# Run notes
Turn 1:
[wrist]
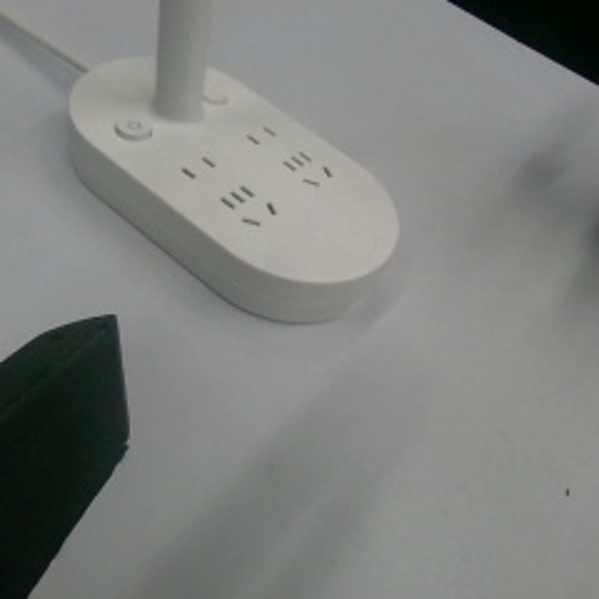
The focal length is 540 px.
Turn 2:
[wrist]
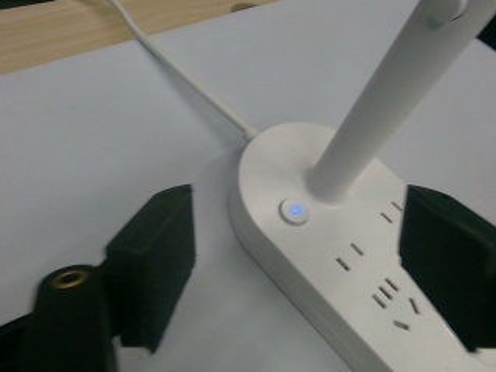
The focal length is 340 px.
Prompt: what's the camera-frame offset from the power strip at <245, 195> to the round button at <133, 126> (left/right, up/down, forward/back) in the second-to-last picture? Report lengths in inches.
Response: 2.1 inches to the left; 1.3 inches up; 0.2 inches forward

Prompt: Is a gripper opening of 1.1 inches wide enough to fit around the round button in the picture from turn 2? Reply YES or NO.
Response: YES

